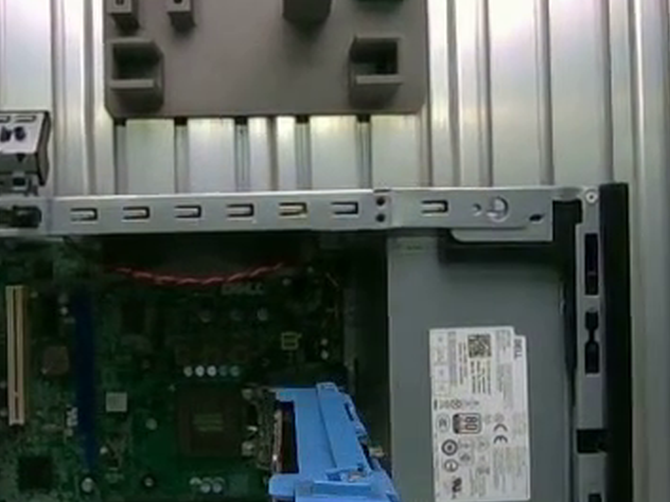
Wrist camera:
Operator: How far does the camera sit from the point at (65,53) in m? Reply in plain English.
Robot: I'd say 0.480 m.
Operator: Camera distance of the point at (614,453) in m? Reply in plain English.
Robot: Roughly 0.326 m from the viewpoint.
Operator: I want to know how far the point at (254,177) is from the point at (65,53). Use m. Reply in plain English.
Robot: Around 0.148 m, point to point.
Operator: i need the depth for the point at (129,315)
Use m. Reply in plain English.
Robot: The depth is 0.458 m.
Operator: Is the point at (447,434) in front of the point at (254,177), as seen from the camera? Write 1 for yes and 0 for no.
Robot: 1
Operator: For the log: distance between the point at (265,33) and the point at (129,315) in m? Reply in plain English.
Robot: Best guess: 0.200 m.
